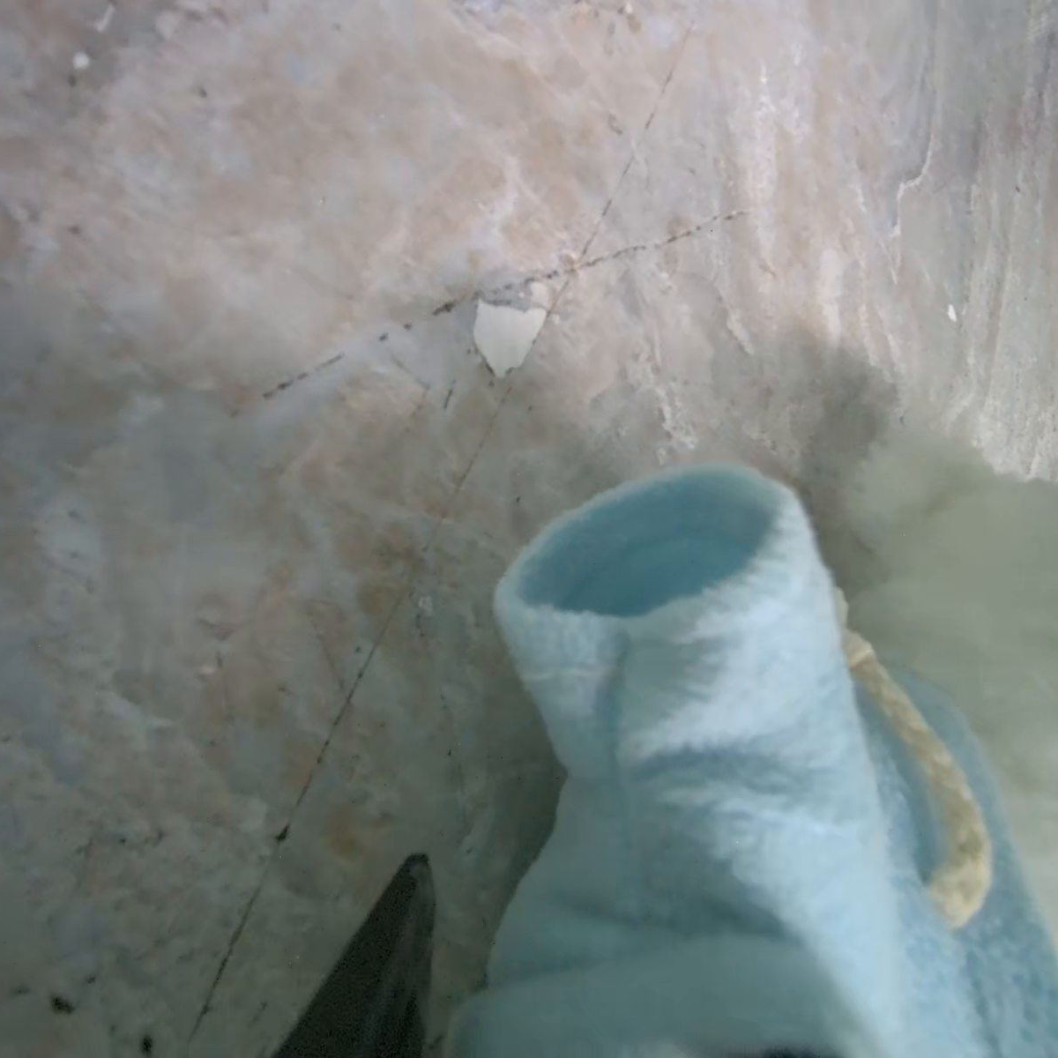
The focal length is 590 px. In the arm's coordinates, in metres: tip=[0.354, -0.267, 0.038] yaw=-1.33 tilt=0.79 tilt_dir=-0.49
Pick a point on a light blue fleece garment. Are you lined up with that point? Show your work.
Light blue fleece garment: at (721, 916)
Where the gripper would land if lowered vertically: (451, 825)
Offset right in the picture: about 0.006 m
Offset up in the picture: about 0.006 m, ignoring height (the point only appears below the landing spot because of the viewpoint)
Picture right, in the arm's axes = (cos(yaw), sin(yaw)) = (cos(-1.33), sin(-1.33)) = (0.238, -0.971)
Picture up, in the arm's axes = (-sin(yaw), cos(yaw)) = (0.971, 0.238)
Move = offset right * picture right + offset up * picture up = 0.006 * (0.238, -0.971) + 0.006 * (0.971, 0.238) = (0.007, -0.004) m
Target = tip + move = (0.354, -0.267) + (0.007, -0.004) = (0.361, -0.271) m
Length of the move = sqrt(0.007^2 + (-0.004)^2) = 0.008 m
Lined up (within 0.02 m)? 0.008 < 0.02, so yes
